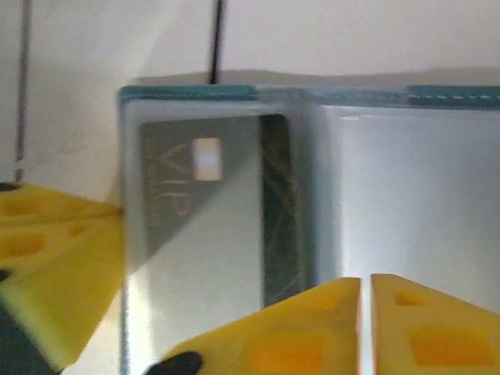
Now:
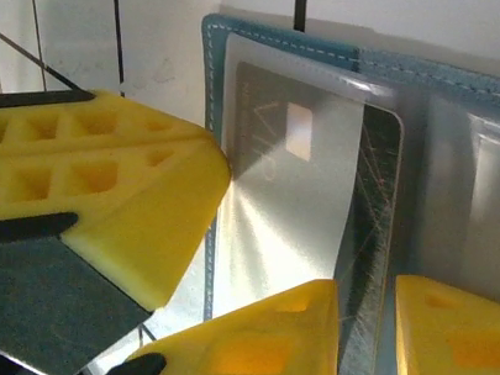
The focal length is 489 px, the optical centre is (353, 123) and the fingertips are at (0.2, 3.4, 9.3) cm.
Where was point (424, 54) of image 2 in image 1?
[312, 81]
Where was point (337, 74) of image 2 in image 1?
[237, 106]
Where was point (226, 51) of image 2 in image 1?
[128, 118]
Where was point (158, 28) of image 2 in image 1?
[68, 105]
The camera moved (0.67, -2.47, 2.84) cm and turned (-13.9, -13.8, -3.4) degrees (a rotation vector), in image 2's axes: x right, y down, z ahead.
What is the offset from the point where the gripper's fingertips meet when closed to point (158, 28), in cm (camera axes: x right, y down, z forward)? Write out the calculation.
Same point in image 1: (68, 105)
Lens distortion: small
Corrected for the turn = (68, 105) rotated by (13.9, 13.8, 3.4) degrees = (206, -22)
Disparity in y = -22 - 28 = -50 px
Pixels from centre = -22 - 123 = -145 px
Depth = (focal length × move down - pixels from centre × move ahead) / disparity = (489 × (-2.47) - (-145) × 2.84) / (-50) = (-1207.83 - (-411.8)) / (-50) = -796.03 / (-50) = 15.9 cm
Right of the camera = (x - centre x) × depth / focal length = (158 - 353) × 15.9 / 489 = -6.3 cm
Down from the camera = (y - centre y) × depth / focal length = (28 - 123) × 15.9 / 489 = -3.1 cm
Offset = (right, down, depth) - fingertips = (-6.3, -3.1, 15.9) - (0.2, 3.4, 9.3) = (-6.5, -6.5, 6.6) cm
Between the fingers? no
